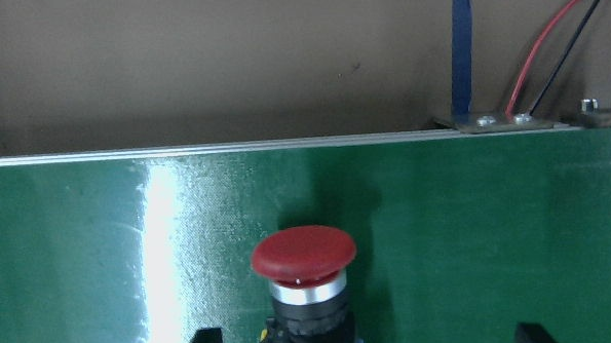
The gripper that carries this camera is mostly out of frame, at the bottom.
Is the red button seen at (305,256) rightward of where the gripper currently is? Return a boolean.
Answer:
False
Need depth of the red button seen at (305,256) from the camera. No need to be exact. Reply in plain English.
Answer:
From the look of it, the red button seen at (305,256) is 17 centimeters from the camera.
